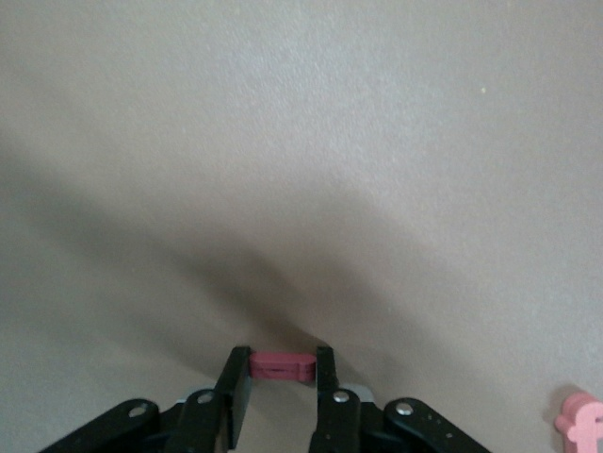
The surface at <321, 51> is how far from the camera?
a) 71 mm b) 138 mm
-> b
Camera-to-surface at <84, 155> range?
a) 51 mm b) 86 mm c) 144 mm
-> c
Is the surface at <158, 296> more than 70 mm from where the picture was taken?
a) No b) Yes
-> b
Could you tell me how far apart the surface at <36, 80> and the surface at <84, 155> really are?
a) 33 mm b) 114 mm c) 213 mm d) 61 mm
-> a
